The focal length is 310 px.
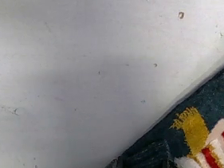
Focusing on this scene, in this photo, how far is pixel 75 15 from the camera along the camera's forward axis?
0.116m

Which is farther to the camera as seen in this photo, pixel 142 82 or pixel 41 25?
pixel 142 82

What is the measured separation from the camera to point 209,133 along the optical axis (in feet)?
0.486

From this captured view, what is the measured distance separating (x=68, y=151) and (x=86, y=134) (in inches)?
0.42

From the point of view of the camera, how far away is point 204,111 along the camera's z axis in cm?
14.5

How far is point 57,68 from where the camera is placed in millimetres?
121

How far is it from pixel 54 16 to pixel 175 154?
84 mm

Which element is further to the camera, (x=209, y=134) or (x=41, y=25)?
(x=209, y=134)

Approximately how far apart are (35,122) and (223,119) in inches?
3.42

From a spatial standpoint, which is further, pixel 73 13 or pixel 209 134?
pixel 209 134

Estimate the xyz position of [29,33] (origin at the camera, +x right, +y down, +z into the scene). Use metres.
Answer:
(-0.027, -0.016, 0.113)

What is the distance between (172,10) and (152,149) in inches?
2.44

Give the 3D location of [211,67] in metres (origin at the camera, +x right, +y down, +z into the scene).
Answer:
(0.048, -0.008, 0.147)

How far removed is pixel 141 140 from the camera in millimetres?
145

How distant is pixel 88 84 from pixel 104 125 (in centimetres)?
2.1

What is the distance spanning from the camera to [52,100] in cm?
12.4

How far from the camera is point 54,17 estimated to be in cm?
11.4

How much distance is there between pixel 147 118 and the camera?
144 millimetres

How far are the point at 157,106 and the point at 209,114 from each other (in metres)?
0.026

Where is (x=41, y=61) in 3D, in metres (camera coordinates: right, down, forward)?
(-0.025, -0.008, 0.117)

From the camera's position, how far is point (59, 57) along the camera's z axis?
11.9 centimetres
